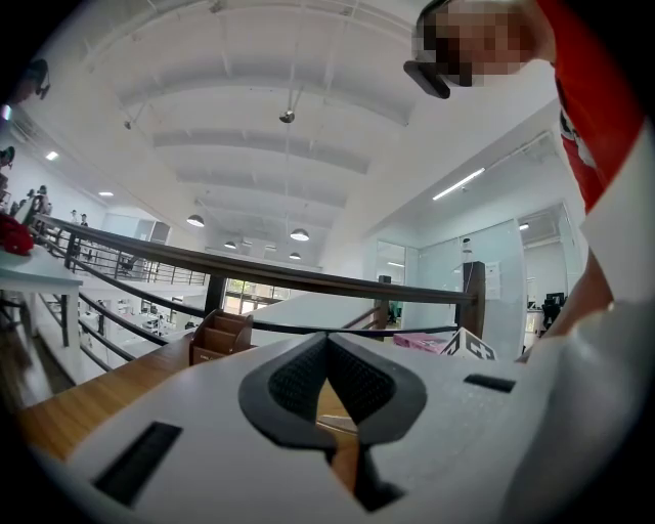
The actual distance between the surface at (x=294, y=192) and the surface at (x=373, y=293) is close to 4.3m.
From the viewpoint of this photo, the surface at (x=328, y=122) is 2.2m away.
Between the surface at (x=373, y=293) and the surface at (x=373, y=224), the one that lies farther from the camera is the surface at (x=373, y=224).
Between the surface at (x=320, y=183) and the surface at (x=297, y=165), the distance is 0.8m.
